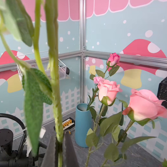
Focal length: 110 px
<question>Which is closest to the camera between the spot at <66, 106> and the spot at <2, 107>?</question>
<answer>the spot at <2, 107></answer>
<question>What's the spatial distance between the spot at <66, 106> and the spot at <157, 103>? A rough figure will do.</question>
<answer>77 centimeters</answer>
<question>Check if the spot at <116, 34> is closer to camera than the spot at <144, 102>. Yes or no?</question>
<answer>no</answer>
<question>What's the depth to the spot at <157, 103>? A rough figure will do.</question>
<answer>22 centimeters</answer>
